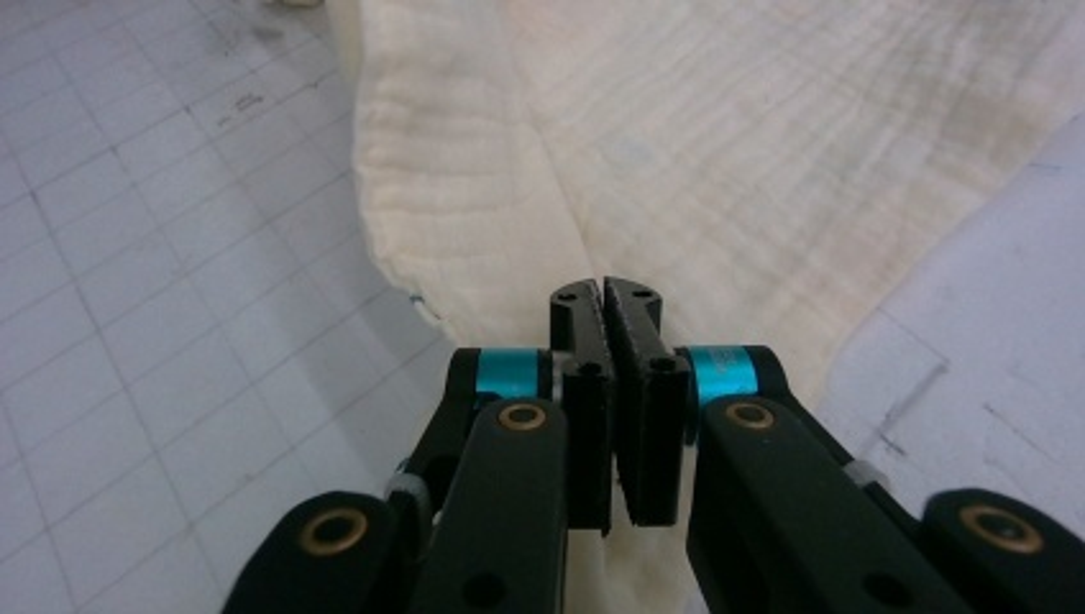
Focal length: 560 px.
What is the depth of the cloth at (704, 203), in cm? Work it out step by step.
True span ≈ 15.1 cm
Endpoints: (362, 203), (981, 203)
Span in the image = 981 - 362 = 619 px
Depth = focal length * true span / span in the image = 560 * 15.1 / 619 = 13.7 cm
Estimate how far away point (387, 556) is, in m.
0.05
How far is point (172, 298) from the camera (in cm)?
13.8
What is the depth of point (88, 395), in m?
0.13
